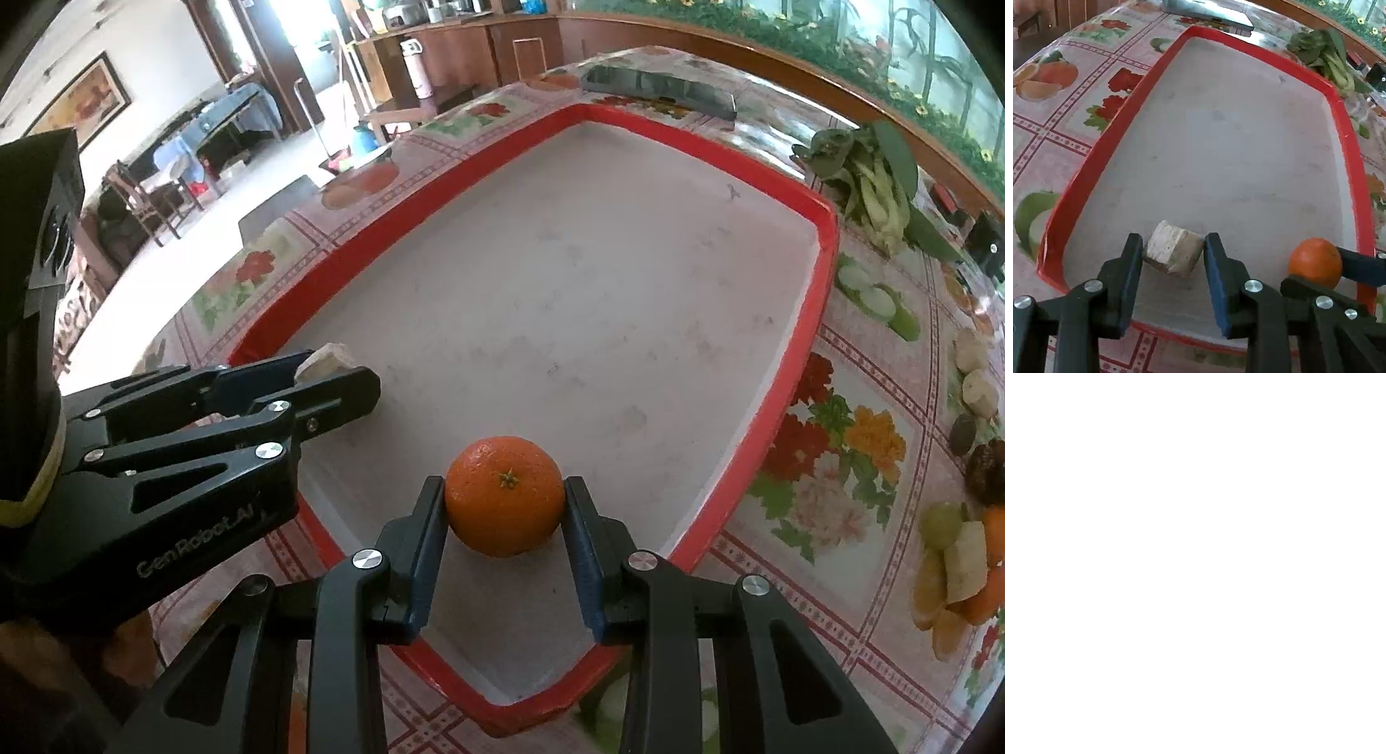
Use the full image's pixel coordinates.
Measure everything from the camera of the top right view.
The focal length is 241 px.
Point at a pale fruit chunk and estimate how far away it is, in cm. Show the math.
Location: (1174, 255)
Edges: (1148, 239), (1198, 260)
Span in pixels = sqrt((1198 - 1148)^2 + (260 - 239)^2) = 54 px
Actual span ≈ 2.5 cm
Depth = focal length * actual span / span in pixels = 241 * 2.5 / 54 = 11.2 cm
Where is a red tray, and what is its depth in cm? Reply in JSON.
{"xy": [1348, 128], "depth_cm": 20.1}
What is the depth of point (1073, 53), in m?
0.217
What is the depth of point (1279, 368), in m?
0.042
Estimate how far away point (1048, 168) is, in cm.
14.9
